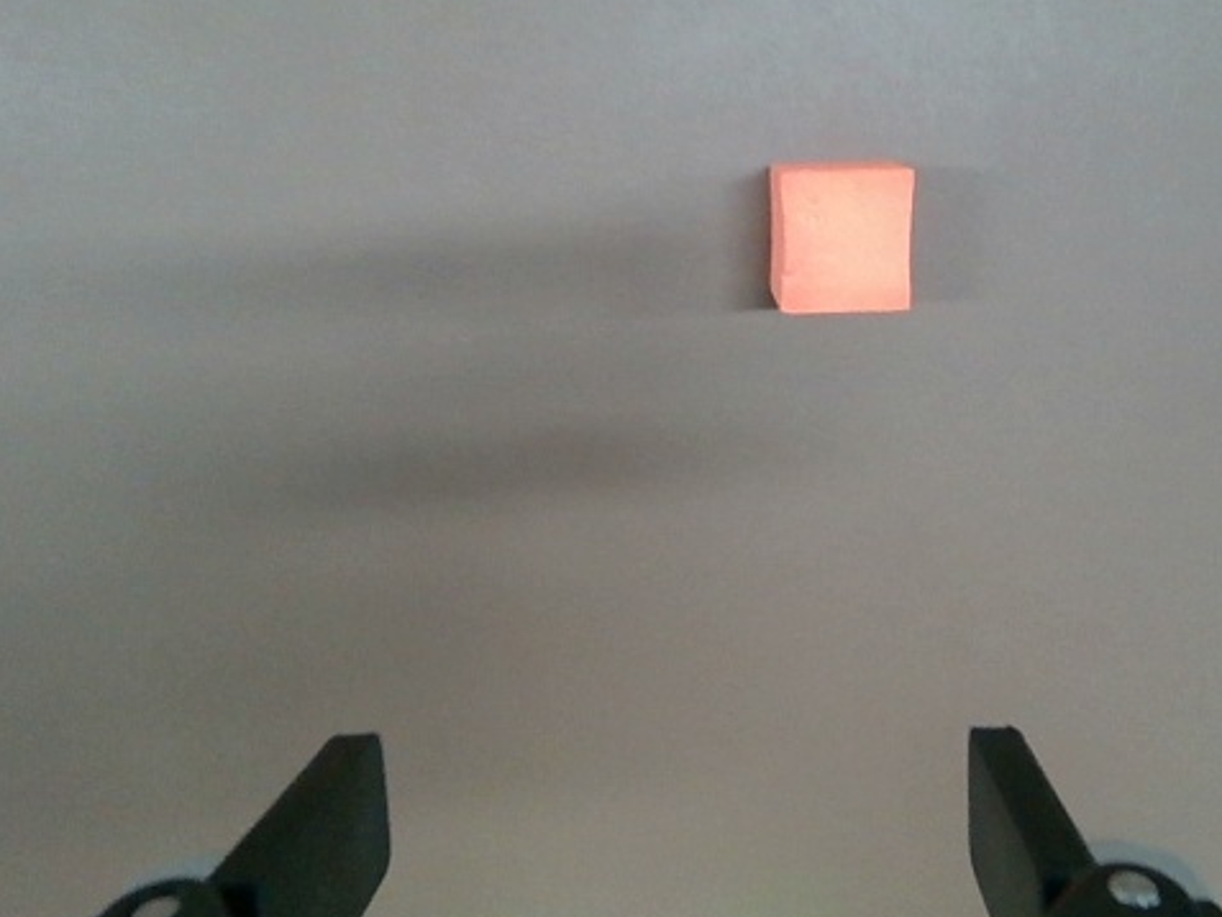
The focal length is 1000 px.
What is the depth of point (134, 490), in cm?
50.9
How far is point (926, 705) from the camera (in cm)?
55.8
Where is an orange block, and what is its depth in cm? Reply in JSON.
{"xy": [841, 234], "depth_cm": 44.3}
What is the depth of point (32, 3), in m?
0.44
